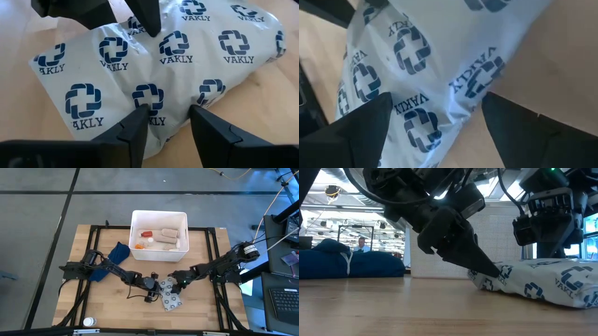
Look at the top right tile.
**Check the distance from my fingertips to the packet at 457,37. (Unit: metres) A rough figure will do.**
approximately 0.04 m

